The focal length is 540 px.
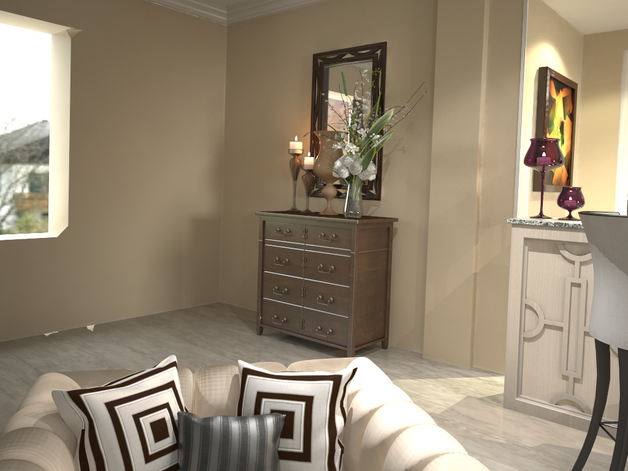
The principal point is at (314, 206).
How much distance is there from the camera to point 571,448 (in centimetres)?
213

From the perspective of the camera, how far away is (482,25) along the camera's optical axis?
2.95 metres

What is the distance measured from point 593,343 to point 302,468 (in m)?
1.69

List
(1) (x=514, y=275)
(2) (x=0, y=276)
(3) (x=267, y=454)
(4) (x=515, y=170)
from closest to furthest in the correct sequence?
(3) (x=267, y=454)
(1) (x=514, y=275)
(4) (x=515, y=170)
(2) (x=0, y=276)

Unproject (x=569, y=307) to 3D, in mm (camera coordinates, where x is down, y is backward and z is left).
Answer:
(435, -2335, -1098)

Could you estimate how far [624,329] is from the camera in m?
1.65

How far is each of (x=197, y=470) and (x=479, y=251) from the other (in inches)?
91.7

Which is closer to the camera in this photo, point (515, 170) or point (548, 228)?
point (548, 228)

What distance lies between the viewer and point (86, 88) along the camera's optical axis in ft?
11.6

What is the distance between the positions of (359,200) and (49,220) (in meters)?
2.13

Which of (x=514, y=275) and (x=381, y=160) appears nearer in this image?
(x=514, y=275)

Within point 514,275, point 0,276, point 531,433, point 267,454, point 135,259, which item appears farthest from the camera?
point 135,259

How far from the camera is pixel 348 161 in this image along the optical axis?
3079mm

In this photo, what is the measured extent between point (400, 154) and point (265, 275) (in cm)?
115

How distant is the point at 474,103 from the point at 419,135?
403 mm

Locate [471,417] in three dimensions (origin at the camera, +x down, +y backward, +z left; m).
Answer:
(0.93, -2.38, -0.69)

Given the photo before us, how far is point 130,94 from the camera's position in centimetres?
379

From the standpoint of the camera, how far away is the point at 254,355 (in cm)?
314

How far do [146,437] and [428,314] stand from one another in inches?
93.6

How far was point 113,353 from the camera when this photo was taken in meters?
3.09

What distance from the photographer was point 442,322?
312cm

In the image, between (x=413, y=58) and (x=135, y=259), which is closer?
(x=413, y=58)

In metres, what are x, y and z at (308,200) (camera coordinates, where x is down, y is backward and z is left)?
(-0.04, -3.59, 0.04)
